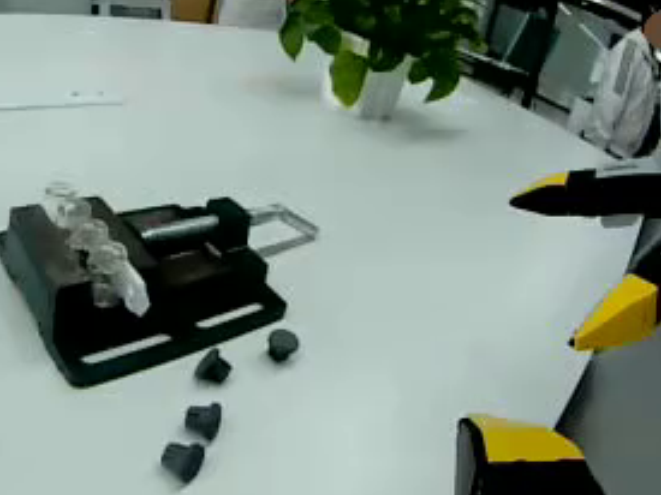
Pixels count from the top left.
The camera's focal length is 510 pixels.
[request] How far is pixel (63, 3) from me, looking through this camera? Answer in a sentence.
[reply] In camera coordinates, pixel (63, 3) has a depth of 124.9 cm.
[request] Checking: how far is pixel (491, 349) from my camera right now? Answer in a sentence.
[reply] Pixel (491, 349) sits 38.6 cm from the camera.
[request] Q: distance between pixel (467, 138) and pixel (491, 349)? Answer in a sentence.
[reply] The straight-line distance between pixel (467, 138) and pixel (491, 349) is 74.4 cm.
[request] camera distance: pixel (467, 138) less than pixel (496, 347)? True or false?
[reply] false
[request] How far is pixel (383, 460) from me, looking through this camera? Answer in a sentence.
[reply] The distance between the lens and pixel (383, 460) is 25.8 cm.
